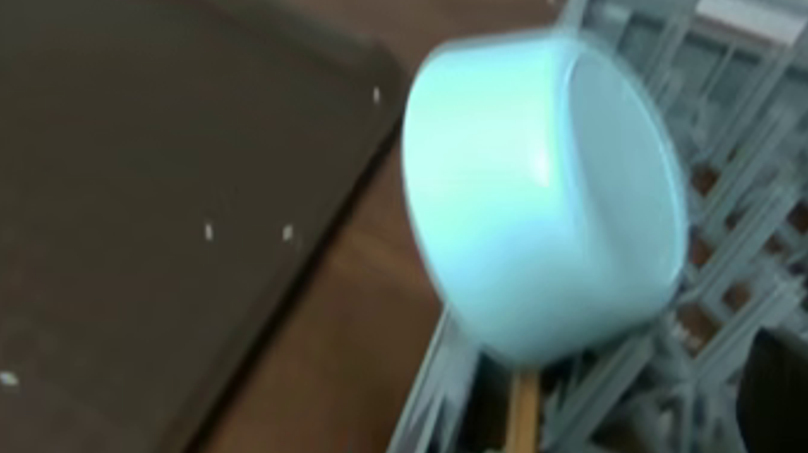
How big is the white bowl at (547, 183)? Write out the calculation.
Actual size ≈ 10.6 cm
Edges: (485, 40), (602, 342)
Size in the image = √((602 − 485)² + (342 − 40)²) = 324 px
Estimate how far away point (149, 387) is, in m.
0.323
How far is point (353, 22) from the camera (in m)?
0.531
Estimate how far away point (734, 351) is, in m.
0.333
